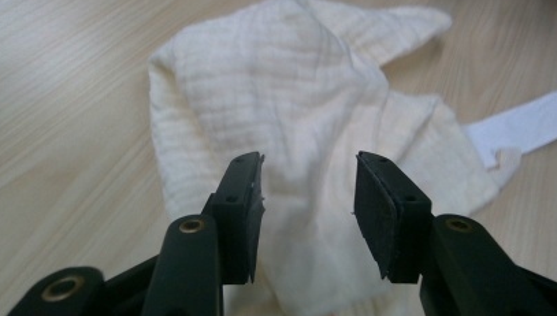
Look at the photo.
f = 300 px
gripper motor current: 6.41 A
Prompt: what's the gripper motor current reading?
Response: The gripper motor current is 6.41 A.

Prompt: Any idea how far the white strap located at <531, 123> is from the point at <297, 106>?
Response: Estimated: 0.156 m.

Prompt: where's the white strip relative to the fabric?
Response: It's next to the fabric, on its right side.

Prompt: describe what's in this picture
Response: A black two-fingered gripper is open over a crumpled cream cloth on a light wood-grain surface, with a white strip at the right.

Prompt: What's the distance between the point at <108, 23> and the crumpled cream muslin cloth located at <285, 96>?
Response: Roughly 0.139 m.

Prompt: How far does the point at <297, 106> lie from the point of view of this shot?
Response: Approximately 0.168 m.

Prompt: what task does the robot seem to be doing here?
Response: Picking up or handling a cloth

